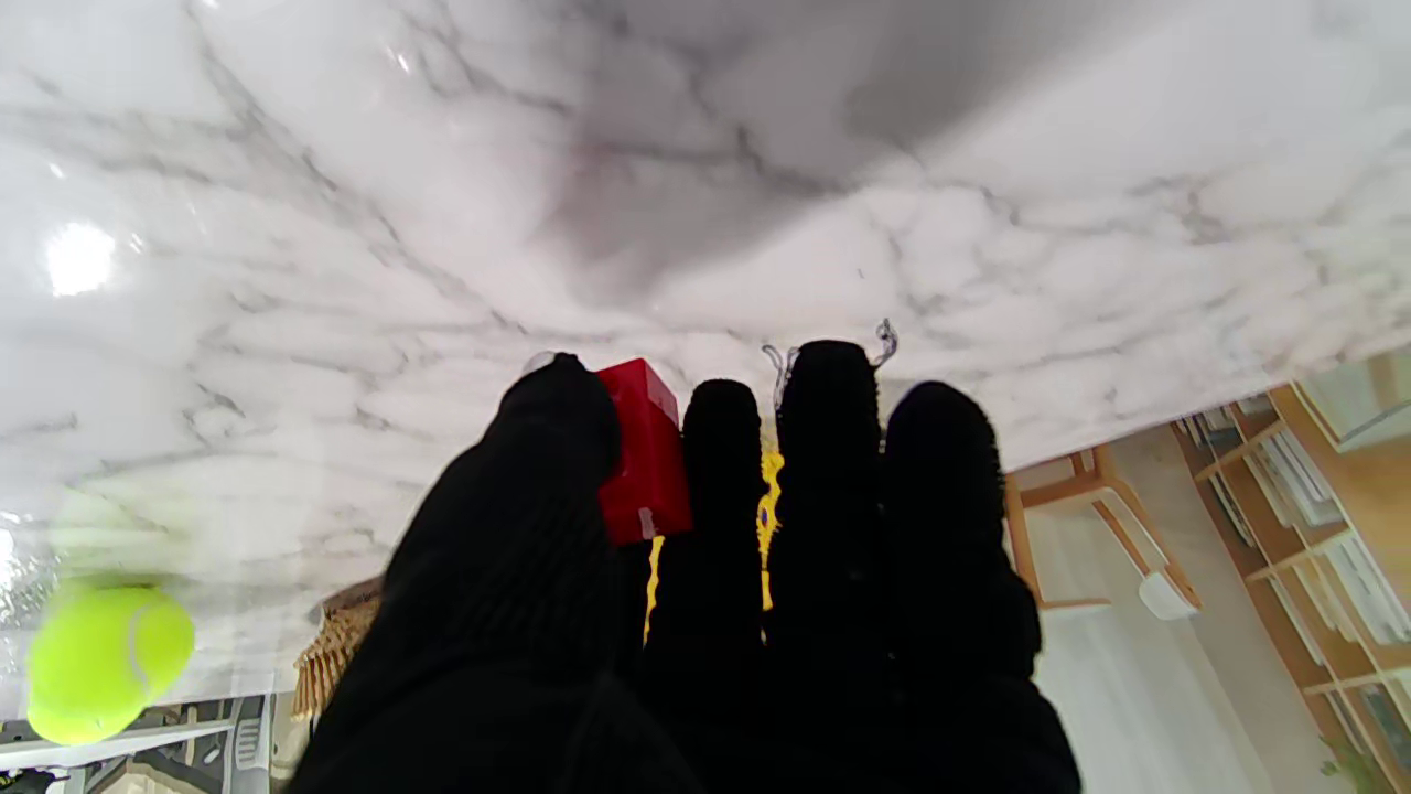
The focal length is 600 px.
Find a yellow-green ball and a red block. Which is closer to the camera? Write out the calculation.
Yellow-green ball: pixel (115, 641), depth ≈ 29.0 cm
Red block: pixel (644, 497), depth ≈ 11.3 cm
Depths: 11.3 < 29.0
Closer: red block
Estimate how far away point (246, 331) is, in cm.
14.6
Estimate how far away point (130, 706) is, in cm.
29.6
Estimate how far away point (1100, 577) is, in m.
0.671
